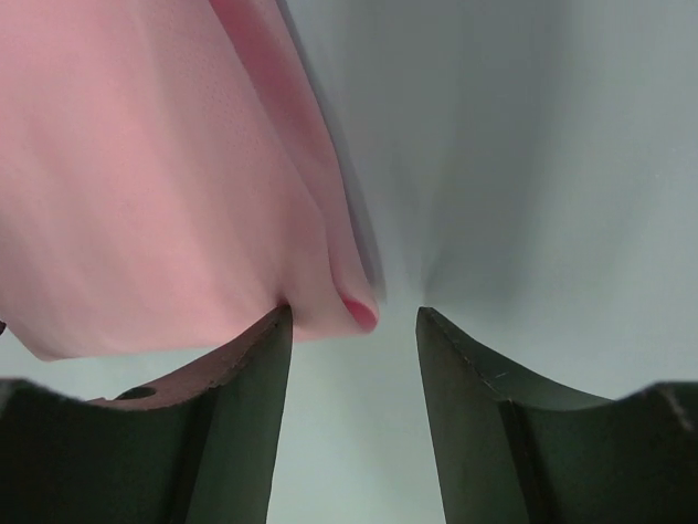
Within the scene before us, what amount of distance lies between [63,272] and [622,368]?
0.235 meters

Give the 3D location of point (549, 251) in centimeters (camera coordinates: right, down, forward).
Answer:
(5.9, -0.3, 12.5)

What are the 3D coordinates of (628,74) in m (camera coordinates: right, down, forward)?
(0.064, -0.043, 0.097)

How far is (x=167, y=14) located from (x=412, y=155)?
3.04 inches

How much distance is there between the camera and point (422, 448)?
0.654 ft

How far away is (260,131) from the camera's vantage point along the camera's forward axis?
0.129 metres

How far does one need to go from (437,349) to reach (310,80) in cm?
8.4

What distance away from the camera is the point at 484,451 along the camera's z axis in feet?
0.250

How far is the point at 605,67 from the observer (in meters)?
0.098

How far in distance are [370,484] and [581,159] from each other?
201 millimetres

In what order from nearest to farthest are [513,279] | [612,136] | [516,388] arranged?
[516,388] < [612,136] < [513,279]

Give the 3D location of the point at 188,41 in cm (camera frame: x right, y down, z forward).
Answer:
(-4.4, -6.1, 11.9)

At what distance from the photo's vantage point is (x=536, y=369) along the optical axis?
15.0cm

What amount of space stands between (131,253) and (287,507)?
8.29 inches

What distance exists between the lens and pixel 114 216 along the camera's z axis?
17.1cm

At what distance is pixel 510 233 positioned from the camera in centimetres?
12.7

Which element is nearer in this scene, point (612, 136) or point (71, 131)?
point (612, 136)

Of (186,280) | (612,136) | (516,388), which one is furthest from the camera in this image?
(186,280)

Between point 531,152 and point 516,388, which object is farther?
point 531,152

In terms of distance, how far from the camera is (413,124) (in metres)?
0.121

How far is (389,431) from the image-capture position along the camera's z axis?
20.1 cm

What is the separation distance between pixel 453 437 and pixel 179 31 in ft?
0.417

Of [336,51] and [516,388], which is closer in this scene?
[516,388]
